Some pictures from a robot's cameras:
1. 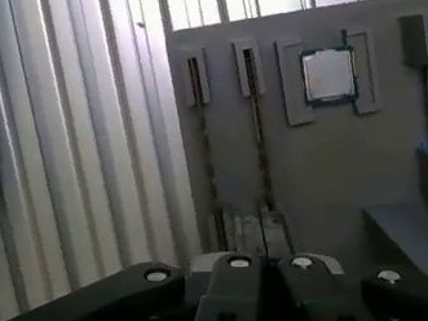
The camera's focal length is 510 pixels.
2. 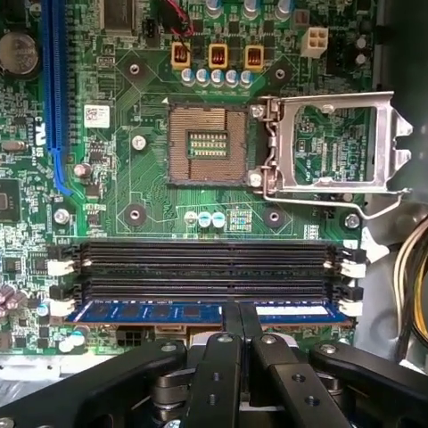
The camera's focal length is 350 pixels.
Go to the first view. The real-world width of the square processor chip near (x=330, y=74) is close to 1.3 inches.
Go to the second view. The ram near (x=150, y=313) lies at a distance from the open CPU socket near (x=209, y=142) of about 3.6 inches.
